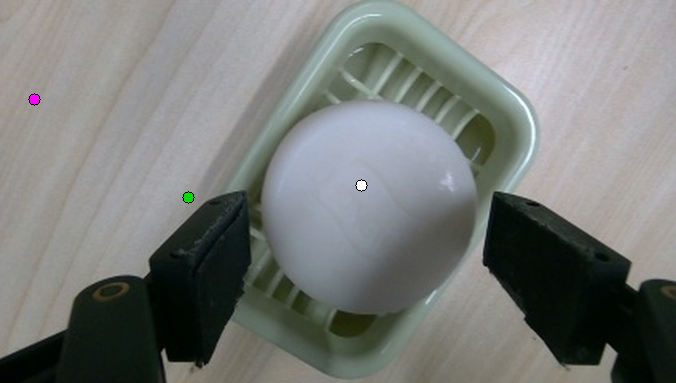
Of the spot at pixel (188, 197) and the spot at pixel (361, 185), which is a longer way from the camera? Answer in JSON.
{"answer": "spot at pixel (188, 197)"}
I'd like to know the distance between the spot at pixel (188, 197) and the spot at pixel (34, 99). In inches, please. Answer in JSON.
{"answer_in": 2.8}
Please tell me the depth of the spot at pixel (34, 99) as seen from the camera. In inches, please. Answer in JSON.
{"answer_in": 5.4}
